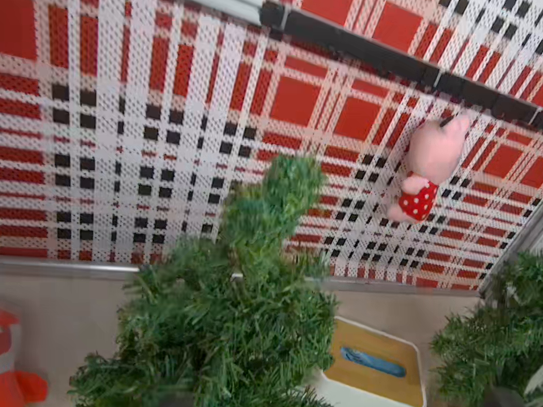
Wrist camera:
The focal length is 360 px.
Q: Between the spot at pixel (x=480, y=227) and the white box at (x=372, y=383), what's closest to the camera?
[1] the white box at (x=372, y=383)
[2] the spot at pixel (x=480, y=227)
A: [1]
Q: What's the camera depth reading for the spot at pixel (x=272, y=202)?
[1] 120 millimetres
[2] 231 millimetres
A: [2]
Q: How much extra depth does the spot at pixel (x=395, y=237) have over the spot at pixel (x=213, y=61)?
[1] 543 millimetres
[2] 274 millimetres
A: [2]
Q: what depth is the spot at pixel (x=414, y=230) at
[1] 1398 millimetres
[2] 798 millimetres
A: [2]
